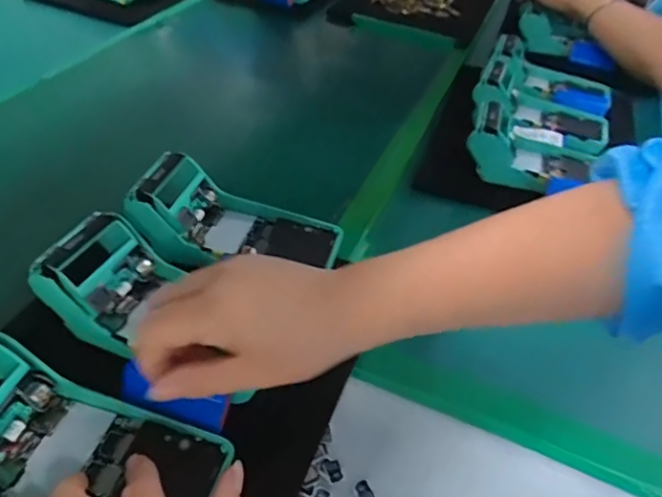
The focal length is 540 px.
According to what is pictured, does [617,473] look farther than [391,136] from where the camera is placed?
No

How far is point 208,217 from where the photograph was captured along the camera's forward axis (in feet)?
1.594

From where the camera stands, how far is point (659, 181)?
0.895 ft

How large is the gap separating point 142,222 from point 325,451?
227mm

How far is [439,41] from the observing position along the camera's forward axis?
88.4 cm

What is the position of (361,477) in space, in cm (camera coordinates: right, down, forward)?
(2.0, 15.1, 35.5)

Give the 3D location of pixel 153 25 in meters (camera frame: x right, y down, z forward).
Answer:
(-0.292, -0.366, 0.885)

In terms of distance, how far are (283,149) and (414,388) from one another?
48.3 cm

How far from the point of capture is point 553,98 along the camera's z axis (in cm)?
74.7

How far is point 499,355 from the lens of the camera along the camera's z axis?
0.427 meters

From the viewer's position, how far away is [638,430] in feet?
1.299

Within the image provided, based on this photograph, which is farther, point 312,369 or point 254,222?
point 254,222

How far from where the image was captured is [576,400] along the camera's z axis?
16.21 inches

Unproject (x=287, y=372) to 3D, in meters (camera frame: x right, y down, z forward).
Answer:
(-0.024, 0.067, 0.293)

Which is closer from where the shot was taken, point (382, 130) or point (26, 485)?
point (26, 485)

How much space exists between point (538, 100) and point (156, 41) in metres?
0.614

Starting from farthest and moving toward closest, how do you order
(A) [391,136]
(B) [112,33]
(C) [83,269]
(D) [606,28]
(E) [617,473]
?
(B) [112,33] → (D) [606,28] → (A) [391,136] → (C) [83,269] → (E) [617,473]

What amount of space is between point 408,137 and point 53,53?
66.1 cm

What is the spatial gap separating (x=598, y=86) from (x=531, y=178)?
30.6 cm

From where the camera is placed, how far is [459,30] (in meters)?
1.010

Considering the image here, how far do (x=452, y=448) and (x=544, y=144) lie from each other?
1.379 feet

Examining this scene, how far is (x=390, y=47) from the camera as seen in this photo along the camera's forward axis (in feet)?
2.851

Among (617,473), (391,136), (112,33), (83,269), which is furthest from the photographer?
(112,33)
